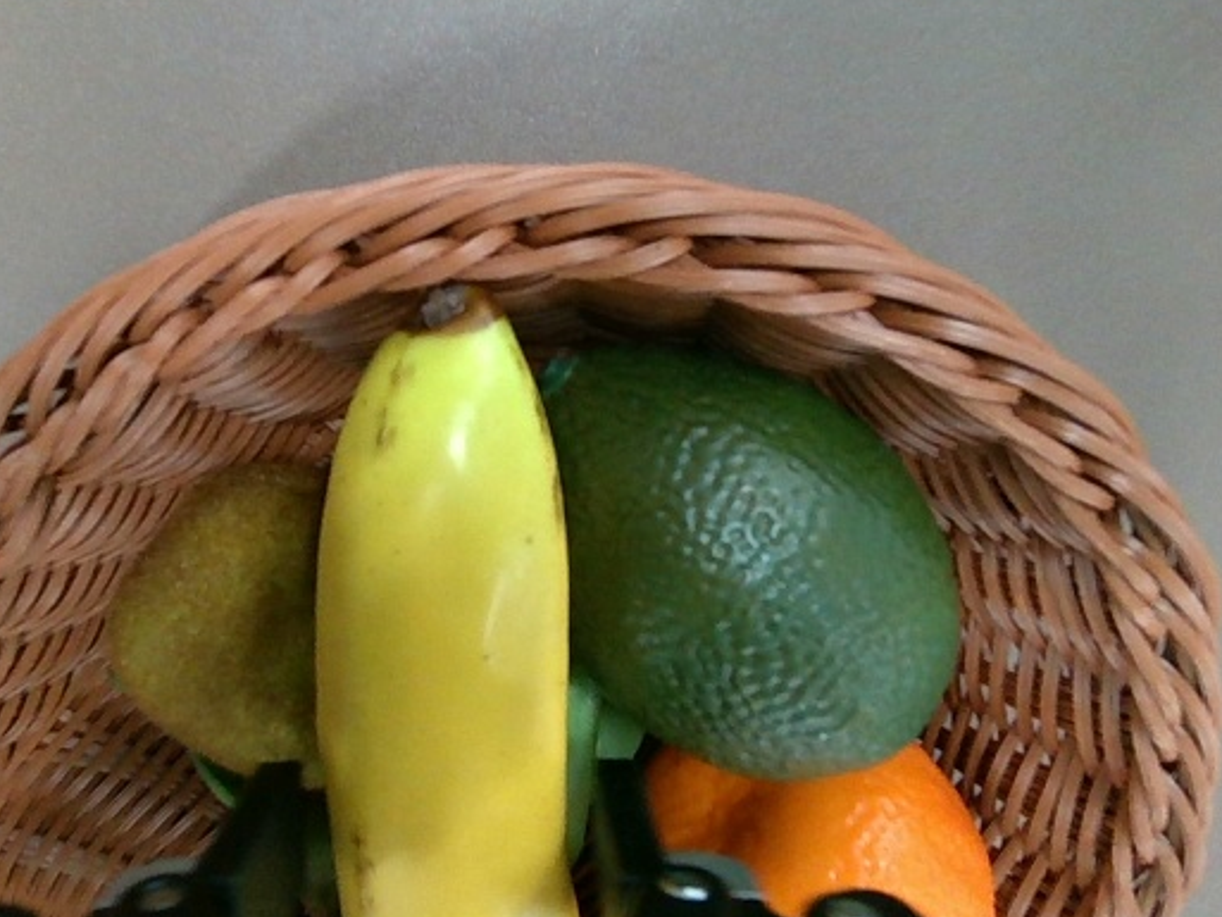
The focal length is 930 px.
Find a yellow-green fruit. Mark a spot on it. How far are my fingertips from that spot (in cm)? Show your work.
Where the fingertips would meet: at (447, 804), depth ~ 16.4 cm
Yellow-green fruit: at (208, 625), depth ~ 15.6 cm
Ahead = object depth - fingertip depth = 15.6 - 16.4 = -0.8 cm
Right of the fingertips ~ -4.0 cm
Down from the fingertips ~ -3.3 cm
Total distance = sqrt(ahead**2 + right**2 + down**2) = sqrt((-0.8)**2 + (-4.0)**2 + (-3.3)**2) = 5.2 cm
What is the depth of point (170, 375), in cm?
13.0
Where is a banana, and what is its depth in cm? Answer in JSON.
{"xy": [441, 553], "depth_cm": 11.8}
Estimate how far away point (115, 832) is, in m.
0.22
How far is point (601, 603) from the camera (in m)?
0.14
